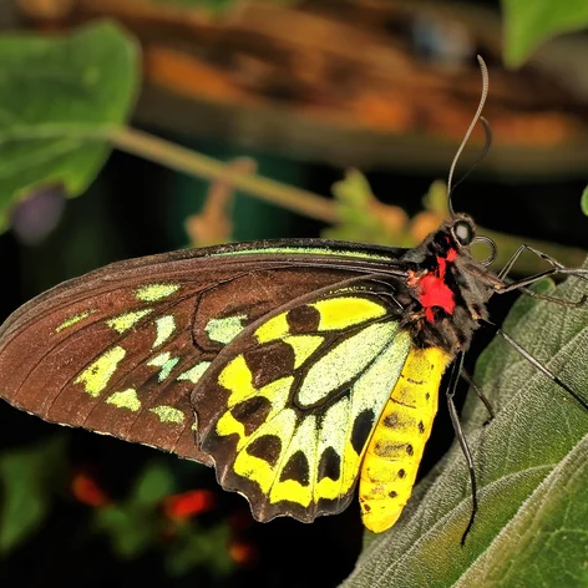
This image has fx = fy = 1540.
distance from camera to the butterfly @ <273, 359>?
That's 0.262 meters.

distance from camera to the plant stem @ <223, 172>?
That's 0.328 meters.

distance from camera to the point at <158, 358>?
That's 0.257 meters.

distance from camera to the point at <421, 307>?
That's 0.267 meters.

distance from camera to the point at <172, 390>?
That's 0.259 meters.

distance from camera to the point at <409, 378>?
That's 0.262 meters.

